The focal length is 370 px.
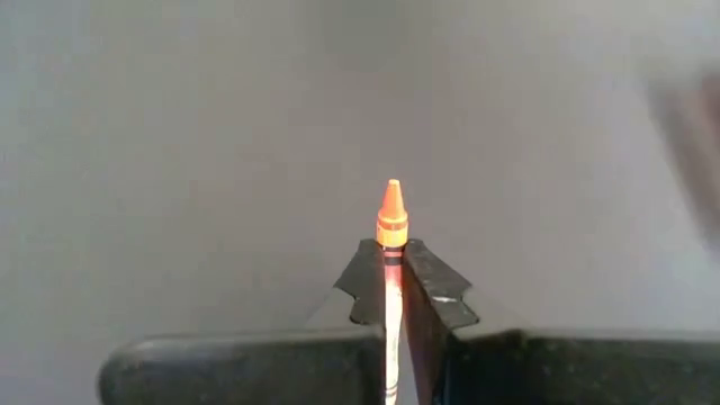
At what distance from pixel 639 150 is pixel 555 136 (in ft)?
0.206

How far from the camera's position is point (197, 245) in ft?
0.556

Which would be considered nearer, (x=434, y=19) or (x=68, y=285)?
(x=68, y=285)

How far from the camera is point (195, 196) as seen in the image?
0.579 ft

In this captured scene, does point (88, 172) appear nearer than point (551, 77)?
Yes

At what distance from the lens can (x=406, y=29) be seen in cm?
23.3

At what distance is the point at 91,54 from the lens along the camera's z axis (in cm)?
18.8

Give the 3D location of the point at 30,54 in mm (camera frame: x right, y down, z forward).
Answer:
(-165, -73, 182)

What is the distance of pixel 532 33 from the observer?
0.832 feet

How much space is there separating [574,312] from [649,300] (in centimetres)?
5.1

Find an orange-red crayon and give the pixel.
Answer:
[389, 219]

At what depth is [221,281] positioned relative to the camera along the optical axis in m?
0.167

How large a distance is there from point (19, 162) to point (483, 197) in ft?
0.755

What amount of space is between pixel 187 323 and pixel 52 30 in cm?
16.8

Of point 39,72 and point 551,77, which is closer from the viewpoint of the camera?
point 39,72

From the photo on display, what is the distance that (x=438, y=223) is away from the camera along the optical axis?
196 millimetres

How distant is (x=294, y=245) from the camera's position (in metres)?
0.178

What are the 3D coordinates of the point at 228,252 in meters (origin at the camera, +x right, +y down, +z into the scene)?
(-0.061, 0.025, 0.171)
